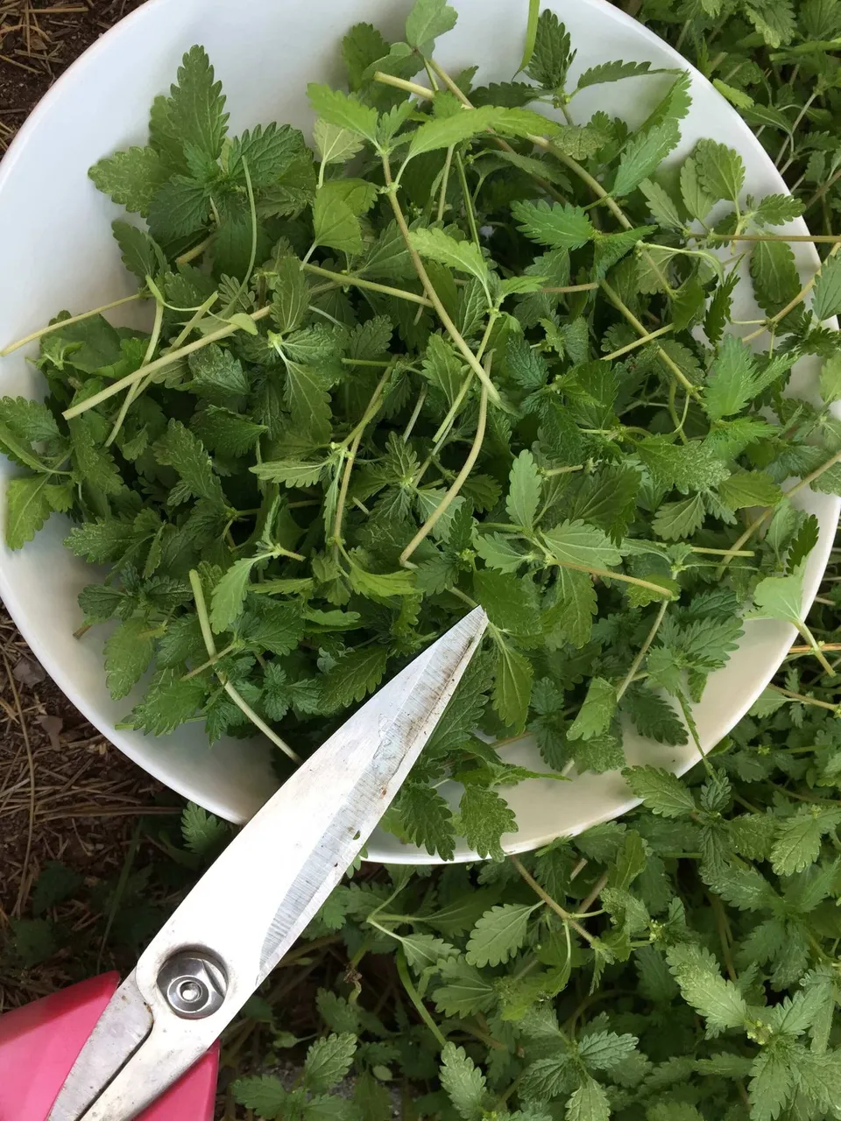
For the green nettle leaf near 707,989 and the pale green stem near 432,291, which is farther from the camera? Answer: The green nettle leaf
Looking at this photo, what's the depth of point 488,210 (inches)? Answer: 14.8 inches
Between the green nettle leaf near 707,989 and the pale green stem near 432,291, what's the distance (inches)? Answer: 8.3 inches
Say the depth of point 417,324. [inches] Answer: 13.8 inches
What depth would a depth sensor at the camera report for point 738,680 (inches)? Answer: 15.4 inches
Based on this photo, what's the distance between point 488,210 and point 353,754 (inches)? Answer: 6.2 inches
